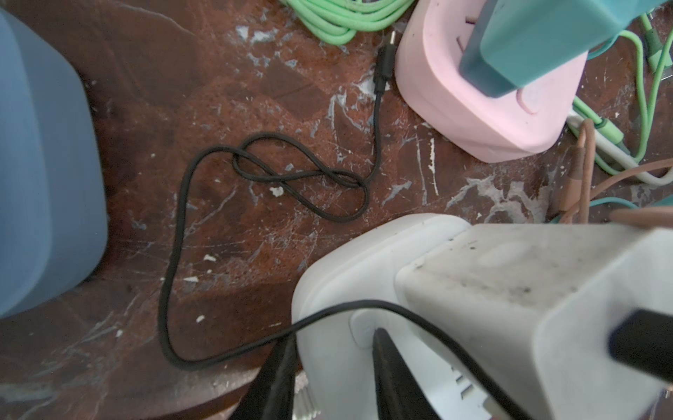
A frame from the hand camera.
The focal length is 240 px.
Answer right or left: which side of the teal plug at (546, 36) is the gripper on in the image? Left
Looking at the picture, is the teal plug at (546, 36) down or up from the white socket at (328, 277)? Just say which. Up
Versus the white socket at (328, 277), is the teal plug at (546, 36) further right or further left in the image? Right
